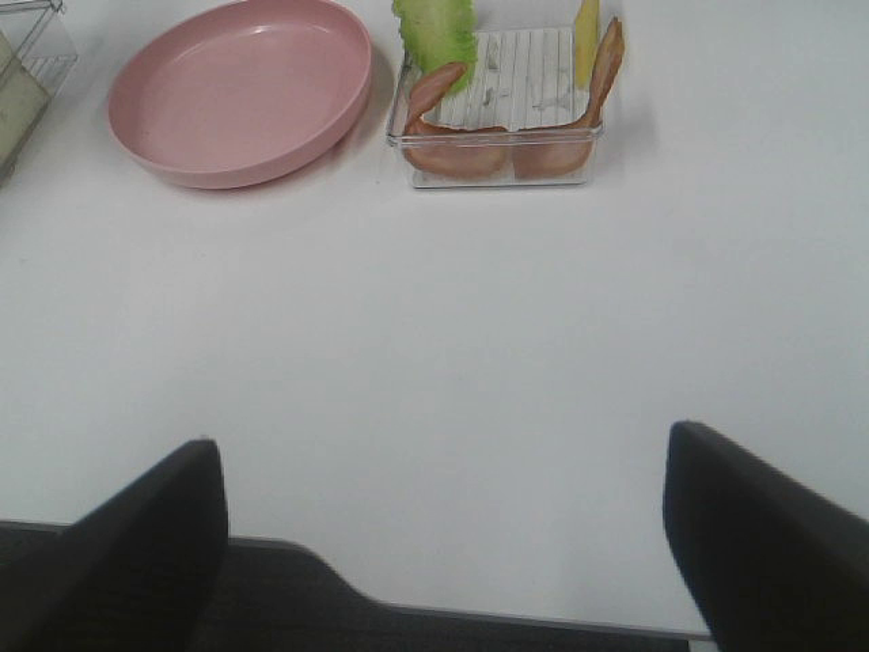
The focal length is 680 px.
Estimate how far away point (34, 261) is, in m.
0.47
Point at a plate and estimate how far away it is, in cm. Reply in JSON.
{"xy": [249, 88], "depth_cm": 53.2}
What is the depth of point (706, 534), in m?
0.10
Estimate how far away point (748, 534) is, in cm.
9.2
